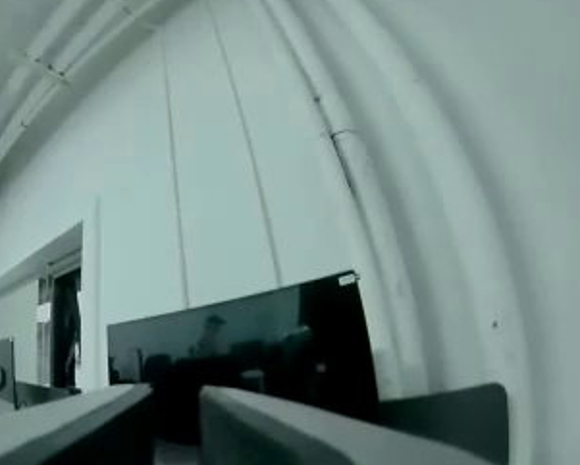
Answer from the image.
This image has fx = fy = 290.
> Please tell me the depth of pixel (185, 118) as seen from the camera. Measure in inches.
40.3 in.
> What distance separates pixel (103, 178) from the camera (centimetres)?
115.6 cm.
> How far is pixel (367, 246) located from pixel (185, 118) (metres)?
0.821 m.
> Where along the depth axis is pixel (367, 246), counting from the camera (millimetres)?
599 mm.
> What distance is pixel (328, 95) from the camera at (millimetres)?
741 mm.
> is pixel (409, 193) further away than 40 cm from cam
Yes.
